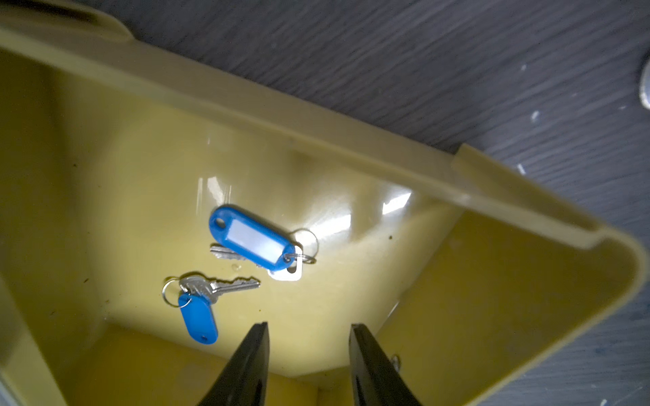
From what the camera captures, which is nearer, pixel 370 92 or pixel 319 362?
pixel 370 92

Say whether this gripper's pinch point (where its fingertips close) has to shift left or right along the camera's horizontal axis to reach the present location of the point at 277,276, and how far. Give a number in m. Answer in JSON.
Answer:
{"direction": "left", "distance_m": 0.023}

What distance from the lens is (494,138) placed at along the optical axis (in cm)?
8.9

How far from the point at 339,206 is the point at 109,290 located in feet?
0.562

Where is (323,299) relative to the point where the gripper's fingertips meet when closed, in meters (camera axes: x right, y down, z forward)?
(0.005, 0.004, 0.044)

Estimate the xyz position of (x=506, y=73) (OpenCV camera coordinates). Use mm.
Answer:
(68, -43, 80)

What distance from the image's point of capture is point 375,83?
3.42 inches

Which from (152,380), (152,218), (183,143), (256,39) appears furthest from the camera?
(152,380)

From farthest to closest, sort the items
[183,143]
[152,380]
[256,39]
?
1. [152,380]
2. [183,143]
3. [256,39]

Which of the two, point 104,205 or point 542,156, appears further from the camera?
point 104,205

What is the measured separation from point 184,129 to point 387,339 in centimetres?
14.8

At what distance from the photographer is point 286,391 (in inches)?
6.93

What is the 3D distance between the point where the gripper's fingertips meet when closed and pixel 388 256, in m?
0.051

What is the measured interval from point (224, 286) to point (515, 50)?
172 mm

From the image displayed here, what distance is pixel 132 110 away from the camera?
10.2 centimetres

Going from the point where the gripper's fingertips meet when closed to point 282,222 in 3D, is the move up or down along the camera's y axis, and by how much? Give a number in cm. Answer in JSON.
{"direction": "up", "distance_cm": 4.2}

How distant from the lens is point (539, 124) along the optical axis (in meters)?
0.085

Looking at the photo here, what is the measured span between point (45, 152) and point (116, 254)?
64 mm

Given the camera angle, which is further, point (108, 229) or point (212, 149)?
point (108, 229)

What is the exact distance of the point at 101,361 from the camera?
15.6cm

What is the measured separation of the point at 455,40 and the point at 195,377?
23.4 centimetres

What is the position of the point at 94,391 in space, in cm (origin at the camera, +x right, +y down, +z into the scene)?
(-13.9, 11.1, 14.4)

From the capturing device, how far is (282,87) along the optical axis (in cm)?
9.2

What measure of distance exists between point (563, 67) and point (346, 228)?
0.095 m

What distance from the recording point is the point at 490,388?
68 millimetres

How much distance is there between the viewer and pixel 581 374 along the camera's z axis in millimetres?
138

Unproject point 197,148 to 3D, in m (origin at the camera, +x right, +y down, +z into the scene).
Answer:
(-0.055, -0.024, 0.106)
